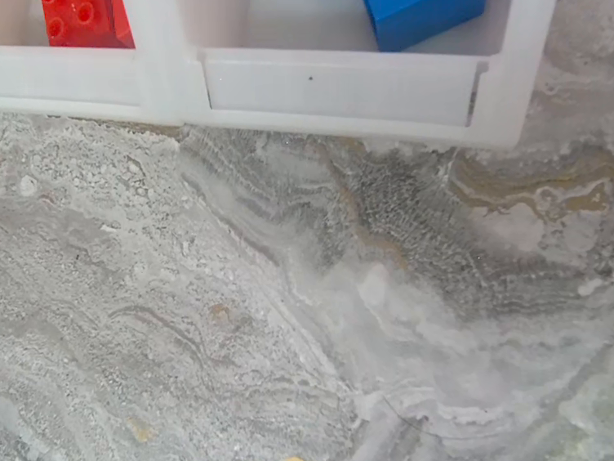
Between the spot at (x=524, y=9) and the spot at (x=590, y=70), which is further from where the shot was taken?
The spot at (x=590, y=70)
How much distance separates the camera from the spot at (x=150, y=445)?
Approximately 233 mm
depth of the spot at (x=140, y=259)
Approximately 244 mm
Please estimate how far the spot at (x=522, y=300) lies from the spot at (x=524, y=9).
Approximately 93 mm
What's the straight distance from the spot at (x=566, y=174) over to the spot at (x=590, y=70)?
Approximately 35 mm
the depth at the spot at (x=522, y=300)?
Approximately 209 mm
So how far away from us is the spot at (x=101, y=422) in this picture?
Approximately 240 mm
